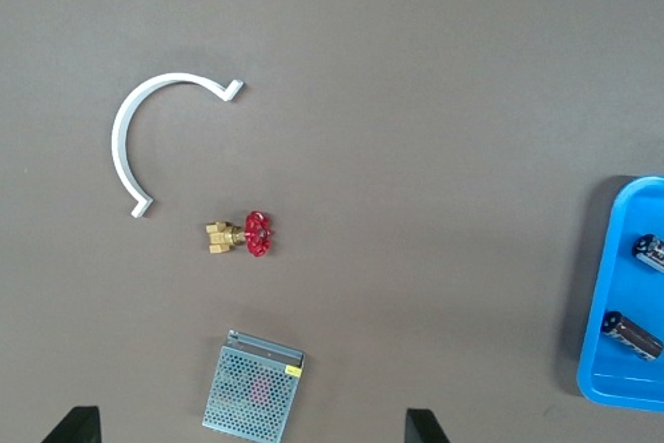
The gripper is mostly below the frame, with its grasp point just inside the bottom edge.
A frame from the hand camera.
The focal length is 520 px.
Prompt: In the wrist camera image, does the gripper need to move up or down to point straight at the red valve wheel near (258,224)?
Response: The gripper should go up.

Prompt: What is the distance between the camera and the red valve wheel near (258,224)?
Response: About 57.9 centimetres from the camera.

